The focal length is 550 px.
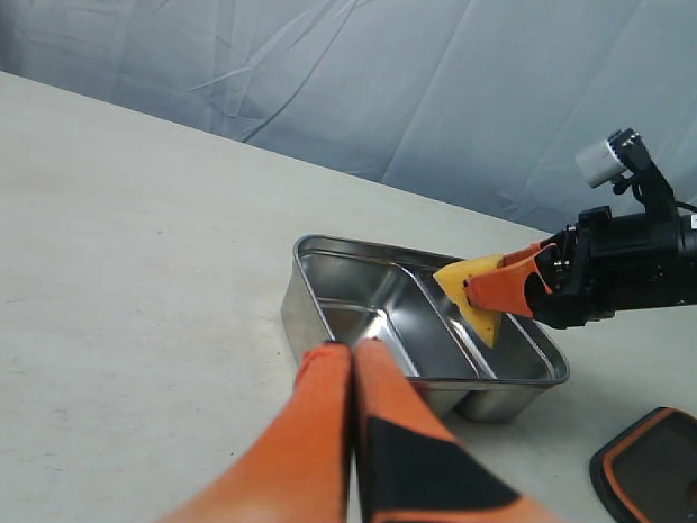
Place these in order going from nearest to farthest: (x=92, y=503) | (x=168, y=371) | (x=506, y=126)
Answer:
(x=92, y=503) < (x=168, y=371) < (x=506, y=126)

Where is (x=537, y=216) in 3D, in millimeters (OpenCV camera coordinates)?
(345, -82, 1011)

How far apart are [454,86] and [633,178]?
0.510 meters

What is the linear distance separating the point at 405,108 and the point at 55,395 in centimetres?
63.4

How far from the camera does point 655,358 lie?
0.706 m

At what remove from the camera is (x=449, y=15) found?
742 millimetres

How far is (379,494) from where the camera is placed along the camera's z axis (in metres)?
0.068

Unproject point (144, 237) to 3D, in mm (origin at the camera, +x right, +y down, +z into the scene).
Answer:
(-167, -20, 455)

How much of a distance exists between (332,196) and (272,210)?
11.9 centimetres

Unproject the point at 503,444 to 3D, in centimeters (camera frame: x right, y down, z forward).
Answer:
(12.1, 14.3, 44.5)

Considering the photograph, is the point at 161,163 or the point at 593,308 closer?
the point at 593,308

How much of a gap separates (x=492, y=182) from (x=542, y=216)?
143 mm

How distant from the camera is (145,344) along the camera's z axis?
0.367m

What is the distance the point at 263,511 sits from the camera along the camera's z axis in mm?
62

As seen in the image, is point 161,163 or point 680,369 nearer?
point 161,163

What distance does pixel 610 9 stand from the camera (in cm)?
78.7

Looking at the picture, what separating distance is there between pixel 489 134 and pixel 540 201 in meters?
0.192

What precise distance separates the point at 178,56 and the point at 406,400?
70.1 centimetres

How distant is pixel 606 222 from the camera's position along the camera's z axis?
369 mm

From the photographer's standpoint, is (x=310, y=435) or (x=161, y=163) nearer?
(x=310, y=435)

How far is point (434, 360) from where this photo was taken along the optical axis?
45.6 centimetres

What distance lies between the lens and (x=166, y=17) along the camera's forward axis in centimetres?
66.4

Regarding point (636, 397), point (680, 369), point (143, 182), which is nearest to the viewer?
point (143, 182)
